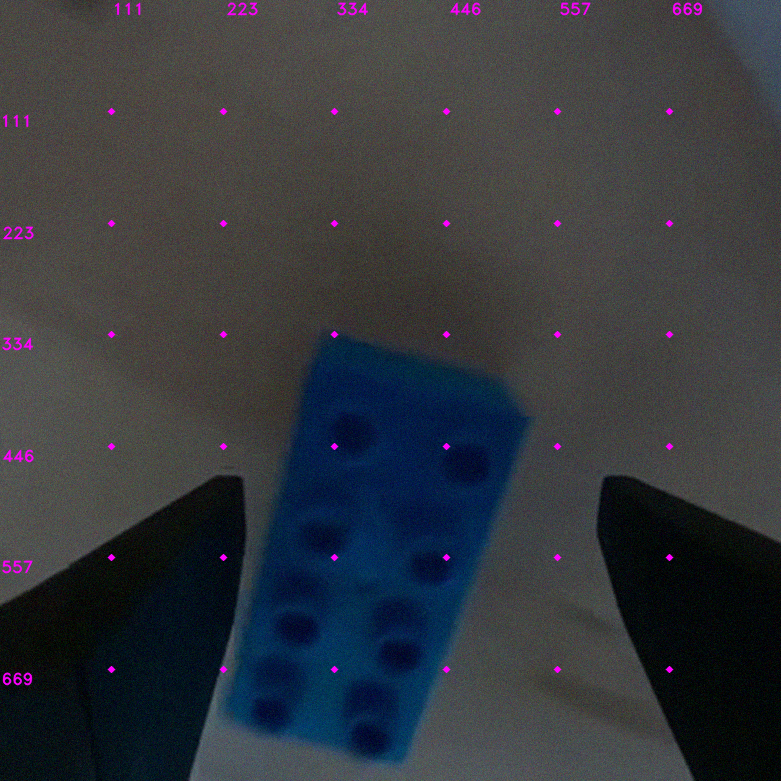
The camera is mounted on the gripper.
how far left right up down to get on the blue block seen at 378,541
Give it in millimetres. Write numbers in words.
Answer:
ten millimetres to the left; two millimetres down
